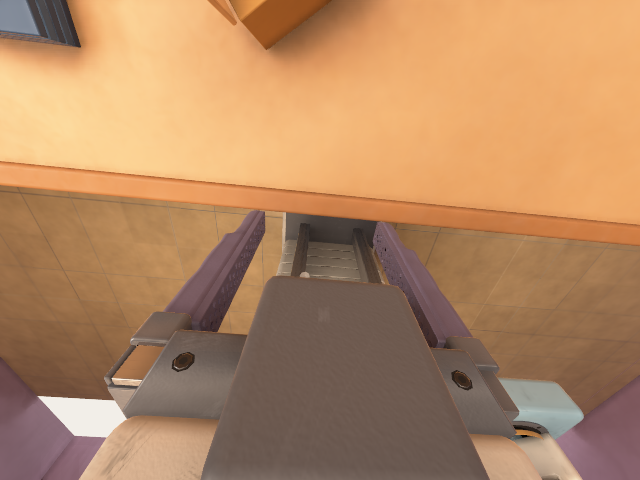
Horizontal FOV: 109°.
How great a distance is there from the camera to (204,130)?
41.4 cm

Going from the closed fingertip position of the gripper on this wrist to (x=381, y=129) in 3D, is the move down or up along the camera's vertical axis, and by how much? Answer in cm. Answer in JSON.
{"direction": "up", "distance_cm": 19.0}

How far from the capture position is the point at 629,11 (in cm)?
33.4

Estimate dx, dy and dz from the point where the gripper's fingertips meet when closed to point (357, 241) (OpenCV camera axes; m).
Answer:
(0.189, 0.017, 0.981)

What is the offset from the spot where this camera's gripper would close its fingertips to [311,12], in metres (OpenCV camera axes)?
(-0.013, -0.317, 0.157)

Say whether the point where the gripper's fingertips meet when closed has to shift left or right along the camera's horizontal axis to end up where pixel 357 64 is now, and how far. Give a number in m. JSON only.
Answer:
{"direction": "right", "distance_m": 0.060}

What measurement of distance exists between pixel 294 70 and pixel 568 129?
497mm

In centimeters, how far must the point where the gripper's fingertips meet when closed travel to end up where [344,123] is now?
31.4

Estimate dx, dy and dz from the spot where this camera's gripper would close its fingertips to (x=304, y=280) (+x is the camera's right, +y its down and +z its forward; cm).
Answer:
(-0.4, 1.9, -11.9)

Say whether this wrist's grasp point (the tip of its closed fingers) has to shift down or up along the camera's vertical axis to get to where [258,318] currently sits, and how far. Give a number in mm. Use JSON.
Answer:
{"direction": "down", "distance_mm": 24}

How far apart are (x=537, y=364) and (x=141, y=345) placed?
3.320 metres

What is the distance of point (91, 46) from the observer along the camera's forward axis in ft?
1.172

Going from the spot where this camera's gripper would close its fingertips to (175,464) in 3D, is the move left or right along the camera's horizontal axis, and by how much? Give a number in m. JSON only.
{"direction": "left", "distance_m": 0.024}

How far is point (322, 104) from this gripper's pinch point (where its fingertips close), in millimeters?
318

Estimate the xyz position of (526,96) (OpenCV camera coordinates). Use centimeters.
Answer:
(35.1, -24.4, 38.6)

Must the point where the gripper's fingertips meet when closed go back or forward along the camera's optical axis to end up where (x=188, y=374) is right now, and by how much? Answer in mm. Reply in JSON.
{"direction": "back", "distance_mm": 118}

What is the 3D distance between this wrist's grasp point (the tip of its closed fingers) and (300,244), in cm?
90.1

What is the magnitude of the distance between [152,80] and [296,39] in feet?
0.814

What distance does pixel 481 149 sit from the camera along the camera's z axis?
42.7 centimetres

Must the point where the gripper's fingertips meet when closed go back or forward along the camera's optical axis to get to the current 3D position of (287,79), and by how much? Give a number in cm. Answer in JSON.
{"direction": "forward", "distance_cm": 20.8}
